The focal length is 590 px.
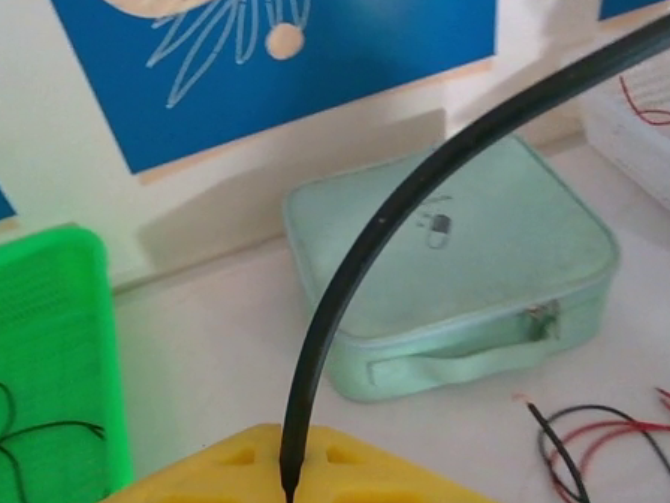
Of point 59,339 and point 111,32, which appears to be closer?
point 111,32

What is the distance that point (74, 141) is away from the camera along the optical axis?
55.0 centimetres

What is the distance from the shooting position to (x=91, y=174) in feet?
1.897

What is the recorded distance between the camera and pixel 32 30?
47.5cm

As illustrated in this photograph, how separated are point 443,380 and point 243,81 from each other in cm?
33.7

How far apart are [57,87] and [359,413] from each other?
398 mm

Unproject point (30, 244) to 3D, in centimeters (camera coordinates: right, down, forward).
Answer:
(-31.8, -0.7, 58.9)

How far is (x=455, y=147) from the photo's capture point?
74 mm

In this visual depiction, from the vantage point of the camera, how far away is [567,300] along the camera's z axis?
0.473 meters

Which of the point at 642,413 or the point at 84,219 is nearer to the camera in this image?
the point at 642,413

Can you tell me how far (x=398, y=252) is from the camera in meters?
0.519

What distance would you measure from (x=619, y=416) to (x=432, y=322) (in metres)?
0.167

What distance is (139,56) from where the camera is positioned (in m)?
0.522

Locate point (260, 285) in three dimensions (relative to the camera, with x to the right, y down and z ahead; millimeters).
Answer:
(-81, 36, 636)

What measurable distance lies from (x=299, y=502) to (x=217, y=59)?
21.15 inches

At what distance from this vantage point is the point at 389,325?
46.1cm

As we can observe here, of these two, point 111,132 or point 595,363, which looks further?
point 111,132
